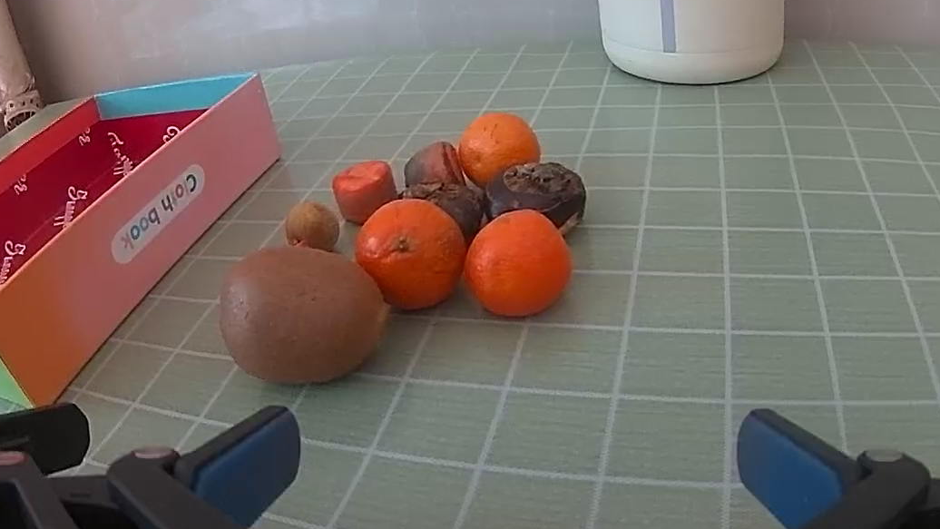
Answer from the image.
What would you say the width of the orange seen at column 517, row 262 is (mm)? 40
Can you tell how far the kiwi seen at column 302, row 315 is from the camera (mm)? 221
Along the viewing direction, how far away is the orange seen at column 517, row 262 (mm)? 243
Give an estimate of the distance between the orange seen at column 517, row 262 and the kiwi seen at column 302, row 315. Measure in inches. 3.1
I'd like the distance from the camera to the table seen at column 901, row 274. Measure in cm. 24.6
